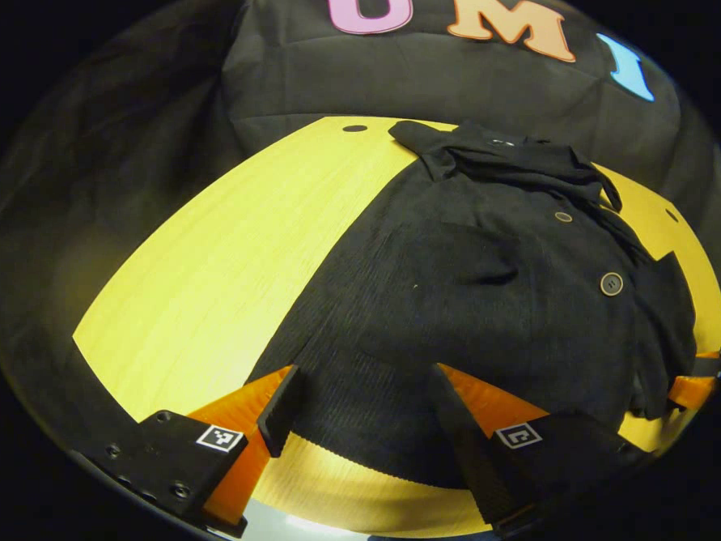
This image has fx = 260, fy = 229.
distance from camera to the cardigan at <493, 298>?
16.4cm
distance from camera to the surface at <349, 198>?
27.2cm
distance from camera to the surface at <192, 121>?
51.9cm
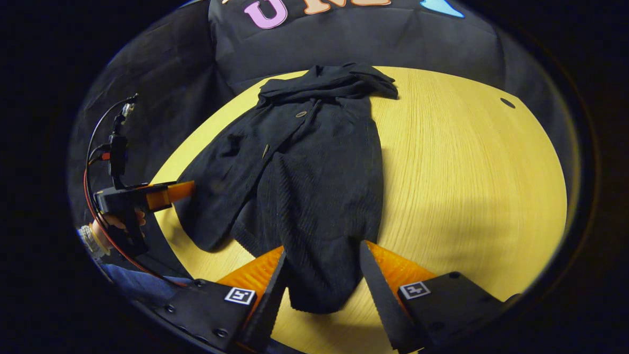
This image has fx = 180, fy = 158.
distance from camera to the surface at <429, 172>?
19.2cm
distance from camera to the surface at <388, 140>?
24.5cm
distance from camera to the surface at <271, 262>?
11.1cm
